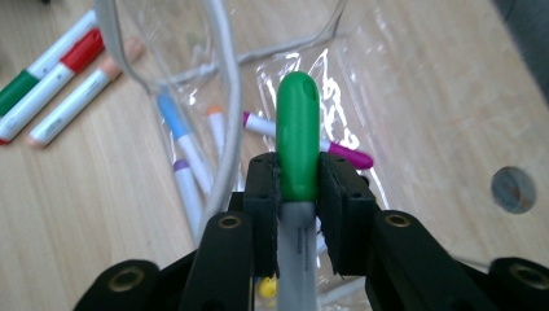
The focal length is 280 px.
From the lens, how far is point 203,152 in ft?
0.839

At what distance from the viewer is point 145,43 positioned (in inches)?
10.91

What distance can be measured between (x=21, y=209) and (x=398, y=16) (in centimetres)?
41.5

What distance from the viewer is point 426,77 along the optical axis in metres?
0.301

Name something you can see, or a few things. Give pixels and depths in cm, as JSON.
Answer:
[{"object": "green-capped marker", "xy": [298, 130], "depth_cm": 9.8}]

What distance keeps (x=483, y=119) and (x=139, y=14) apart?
1.233ft

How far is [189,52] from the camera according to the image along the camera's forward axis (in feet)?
0.918

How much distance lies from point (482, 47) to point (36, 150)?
467 mm

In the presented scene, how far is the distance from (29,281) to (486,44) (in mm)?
508

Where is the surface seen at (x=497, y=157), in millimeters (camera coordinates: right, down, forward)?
(237, 2, 295)

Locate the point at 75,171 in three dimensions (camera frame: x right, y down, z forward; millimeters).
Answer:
(-180, 15, 253)

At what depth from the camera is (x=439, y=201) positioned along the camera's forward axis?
28.2cm

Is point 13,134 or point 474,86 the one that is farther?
point 474,86

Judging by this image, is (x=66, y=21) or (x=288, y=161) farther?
(x=66, y=21)

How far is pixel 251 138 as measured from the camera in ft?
0.892

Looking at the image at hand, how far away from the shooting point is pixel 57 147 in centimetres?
25.5

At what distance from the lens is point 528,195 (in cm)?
29.2

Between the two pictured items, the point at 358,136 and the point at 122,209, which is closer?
the point at 122,209
